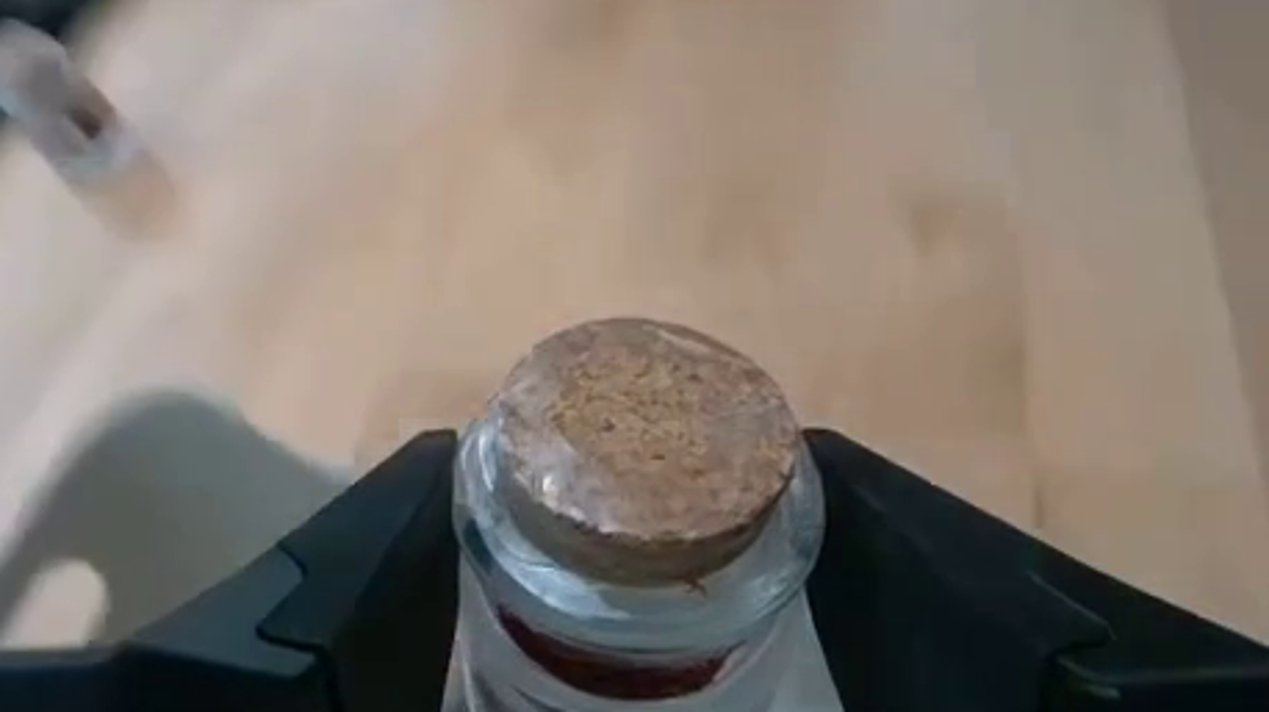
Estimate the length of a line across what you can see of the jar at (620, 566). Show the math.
Real span ≈ 3.4 cm
Edges: (461, 566), (810, 566)
Apparent span = 810 - 461 = 349 px
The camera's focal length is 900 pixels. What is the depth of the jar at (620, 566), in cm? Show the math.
Depth = focal length × real span / apparent span = 900 × 3.4 / 349 = 8.8 cm
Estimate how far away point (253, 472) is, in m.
0.221
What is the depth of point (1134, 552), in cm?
20.1
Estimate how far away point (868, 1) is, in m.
0.350
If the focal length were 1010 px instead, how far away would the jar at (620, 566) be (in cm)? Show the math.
Depth = focal length × real span / apparent span = 1010 × 3.4 / 349 = 9.8 cm
